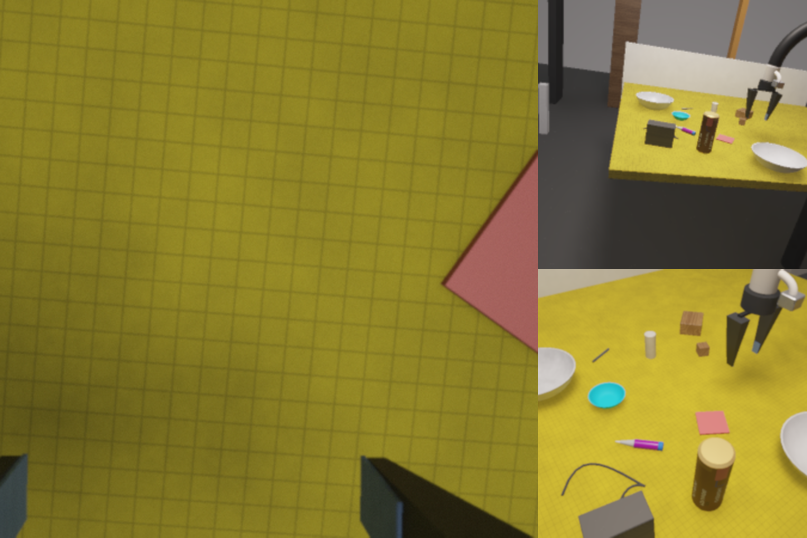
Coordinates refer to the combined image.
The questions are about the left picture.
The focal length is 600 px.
How far left or right should I steer the arm to line up with the tile? -> 12.6 centimetres to the right.
How far above or below the gripper's pointing line is the tile in the wrist camera image? -> 5.3 centimetres up.
The tile is how far from the camera? -> Roughly 22.5 centimetres.
